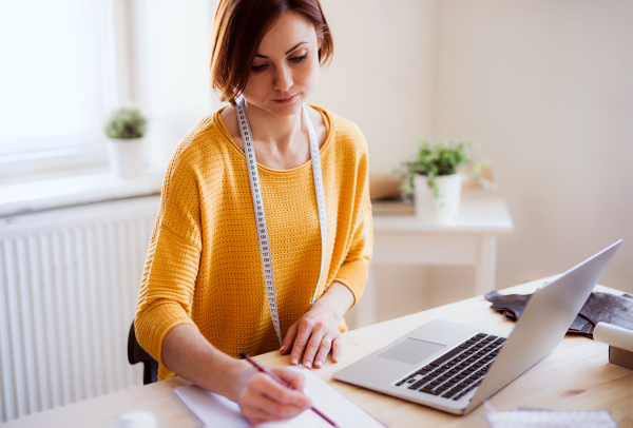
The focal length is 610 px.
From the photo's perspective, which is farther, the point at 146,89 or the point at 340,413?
the point at 146,89

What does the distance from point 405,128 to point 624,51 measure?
90 cm

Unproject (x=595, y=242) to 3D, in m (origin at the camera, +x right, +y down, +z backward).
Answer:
(1.05, 0.11, -2.32)

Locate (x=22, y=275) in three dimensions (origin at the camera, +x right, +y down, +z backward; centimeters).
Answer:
(-94, 20, -197)

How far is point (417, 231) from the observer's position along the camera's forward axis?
2.14 metres

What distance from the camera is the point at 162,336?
1058 mm

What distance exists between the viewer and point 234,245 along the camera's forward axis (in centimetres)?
129

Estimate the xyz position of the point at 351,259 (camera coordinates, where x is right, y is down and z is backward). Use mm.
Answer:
(87, 113, -1520)

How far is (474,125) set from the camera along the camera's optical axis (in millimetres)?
2586

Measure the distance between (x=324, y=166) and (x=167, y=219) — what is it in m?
0.41

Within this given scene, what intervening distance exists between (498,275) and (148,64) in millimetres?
1676

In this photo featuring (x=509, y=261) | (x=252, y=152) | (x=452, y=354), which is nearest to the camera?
(x=452, y=354)

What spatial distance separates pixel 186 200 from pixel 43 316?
1148mm

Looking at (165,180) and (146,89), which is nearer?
(165,180)

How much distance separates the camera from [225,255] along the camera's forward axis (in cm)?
129

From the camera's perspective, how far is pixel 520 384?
101 centimetres

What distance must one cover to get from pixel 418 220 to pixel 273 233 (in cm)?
98

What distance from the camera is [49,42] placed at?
2301 millimetres

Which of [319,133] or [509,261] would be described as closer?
[319,133]

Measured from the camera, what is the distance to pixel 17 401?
2.04 meters

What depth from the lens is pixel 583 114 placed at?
2277mm

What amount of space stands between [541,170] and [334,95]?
2.86 ft

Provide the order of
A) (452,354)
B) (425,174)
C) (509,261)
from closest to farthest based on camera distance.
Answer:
(452,354) → (425,174) → (509,261)
